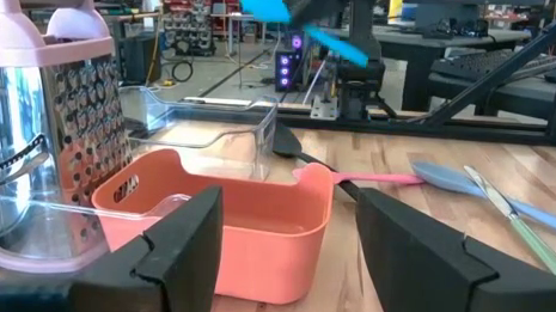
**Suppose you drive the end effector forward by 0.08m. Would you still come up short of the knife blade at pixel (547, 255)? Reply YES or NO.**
YES

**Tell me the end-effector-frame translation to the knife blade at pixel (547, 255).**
24.3cm right, 15.8cm down, 18.3cm forward

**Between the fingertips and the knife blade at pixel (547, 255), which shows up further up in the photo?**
the fingertips

